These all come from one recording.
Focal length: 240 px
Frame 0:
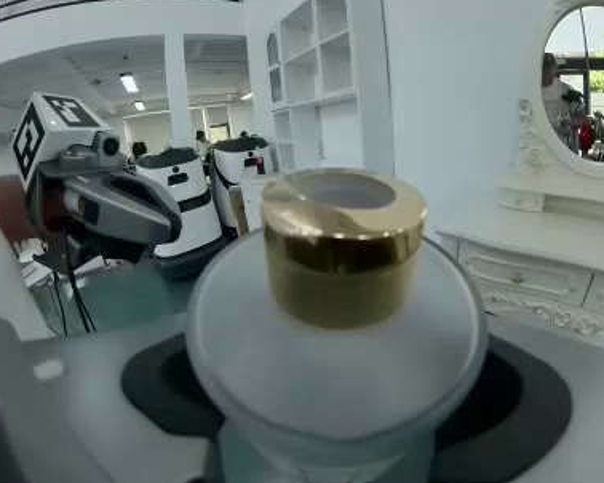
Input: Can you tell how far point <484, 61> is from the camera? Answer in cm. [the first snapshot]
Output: 63.4 centimeters
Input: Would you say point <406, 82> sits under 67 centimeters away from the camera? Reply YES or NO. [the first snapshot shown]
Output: NO
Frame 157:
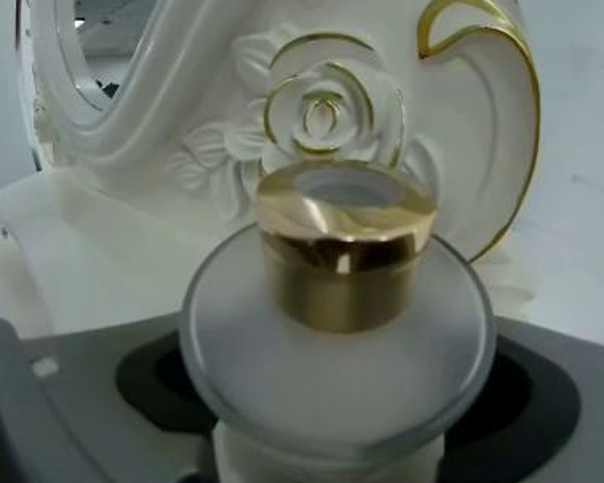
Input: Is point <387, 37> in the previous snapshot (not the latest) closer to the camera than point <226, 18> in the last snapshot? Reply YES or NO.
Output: NO
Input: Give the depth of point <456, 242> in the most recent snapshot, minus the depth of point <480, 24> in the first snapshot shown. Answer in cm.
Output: -47.2 centimeters
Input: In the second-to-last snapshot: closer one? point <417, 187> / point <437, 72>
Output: point <437, 72>
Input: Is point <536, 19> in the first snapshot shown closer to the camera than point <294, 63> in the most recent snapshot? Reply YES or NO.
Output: NO
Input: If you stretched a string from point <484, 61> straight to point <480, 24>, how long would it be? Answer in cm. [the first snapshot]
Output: 16.5 centimeters
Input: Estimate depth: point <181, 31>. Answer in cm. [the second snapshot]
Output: 8.8 centimeters
